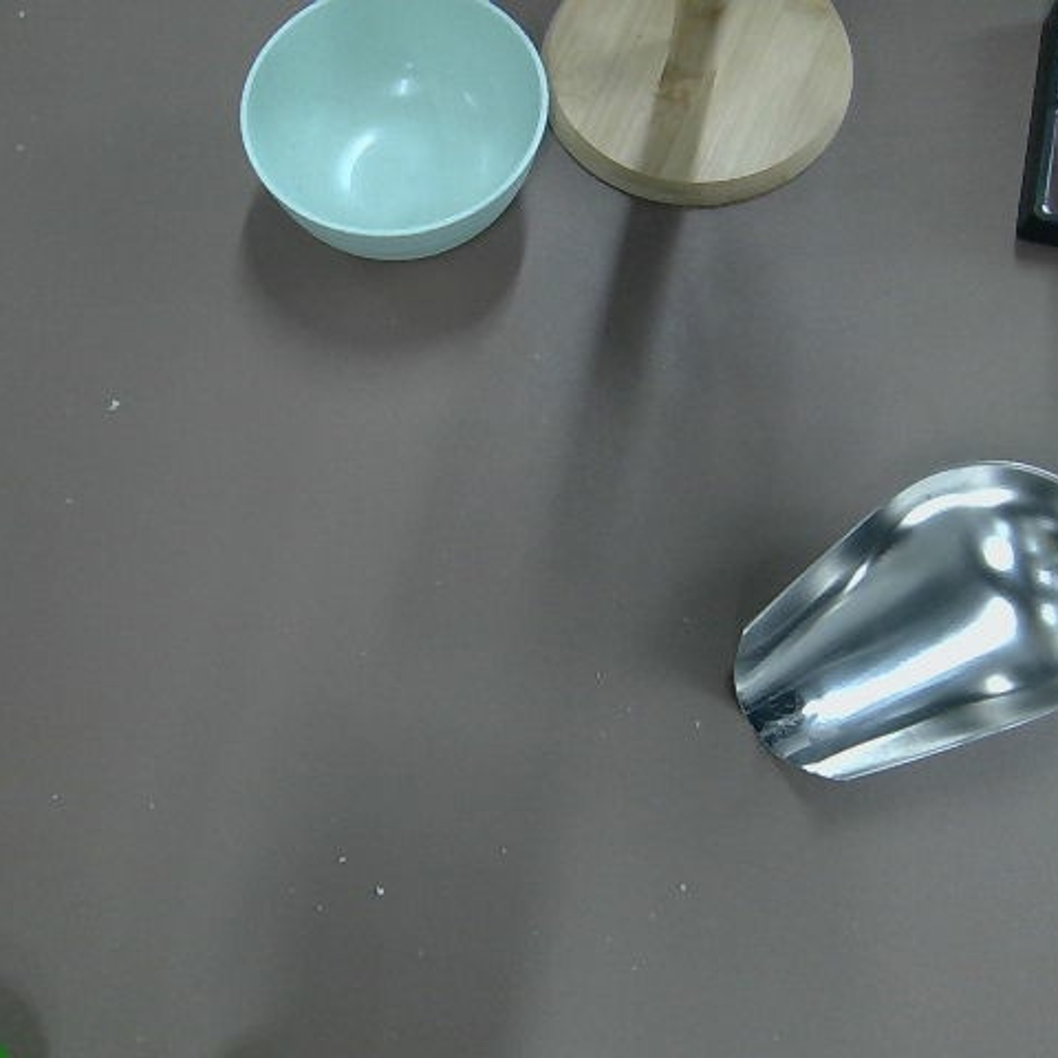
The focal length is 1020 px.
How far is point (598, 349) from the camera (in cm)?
46.7
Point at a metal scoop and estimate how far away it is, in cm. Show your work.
Position in the image: (975, 605)
Edges: (915, 483), (998, 729)
Apparent size = √((998 − 915)² + (729 − 483)²) = 260 px
Physical size ≈ 9.8 cm
Depth = focal length × physical size / apparent size = 1020 × 9.8 / 260 = 38.4 cm
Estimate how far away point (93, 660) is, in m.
0.44
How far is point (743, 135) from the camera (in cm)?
48.3
